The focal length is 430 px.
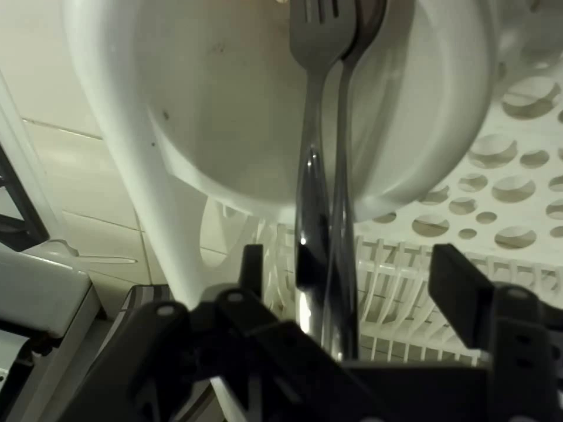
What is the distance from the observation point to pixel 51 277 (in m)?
0.523

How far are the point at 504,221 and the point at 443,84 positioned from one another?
0.631 feet

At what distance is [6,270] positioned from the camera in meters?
0.524

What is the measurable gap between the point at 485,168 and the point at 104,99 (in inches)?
8.59

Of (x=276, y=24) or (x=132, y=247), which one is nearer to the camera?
(x=276, y=24)

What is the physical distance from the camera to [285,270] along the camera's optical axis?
0.386m

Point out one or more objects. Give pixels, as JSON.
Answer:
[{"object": "white cup", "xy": [246, 118]}, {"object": "fork", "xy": [312, 146]}]

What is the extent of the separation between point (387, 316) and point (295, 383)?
0.326 metres

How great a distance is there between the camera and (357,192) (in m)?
0.161

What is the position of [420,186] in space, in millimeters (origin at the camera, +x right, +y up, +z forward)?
(48, 8, 149)

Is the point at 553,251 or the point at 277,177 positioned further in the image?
the point at 553,251

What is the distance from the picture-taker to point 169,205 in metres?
0.173

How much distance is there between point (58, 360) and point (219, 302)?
491mm

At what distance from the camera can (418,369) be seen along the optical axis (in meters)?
0.095

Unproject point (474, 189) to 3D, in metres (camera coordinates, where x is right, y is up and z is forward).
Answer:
(0.122, 0.014, 0.275)

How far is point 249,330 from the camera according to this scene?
0.099 m

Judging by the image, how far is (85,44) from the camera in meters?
0.123

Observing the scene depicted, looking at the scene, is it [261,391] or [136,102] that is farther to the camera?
[136,102]
